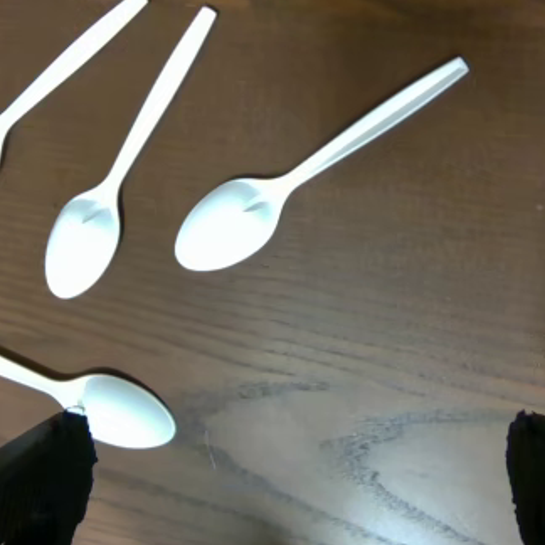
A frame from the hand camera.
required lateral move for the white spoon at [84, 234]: Left.
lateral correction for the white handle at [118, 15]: Left.
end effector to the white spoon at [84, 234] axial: 0.190 meters.
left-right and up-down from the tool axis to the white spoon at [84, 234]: Left 0.110 meters, then down 0.047 meters.
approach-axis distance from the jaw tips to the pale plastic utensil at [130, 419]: 0.150 meters.
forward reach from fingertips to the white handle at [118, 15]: 0.230 meters.
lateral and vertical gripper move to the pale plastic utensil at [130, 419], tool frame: Left 0.087 meters, then down 0.137 meters.
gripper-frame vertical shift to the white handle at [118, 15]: Up 0.057 meters.
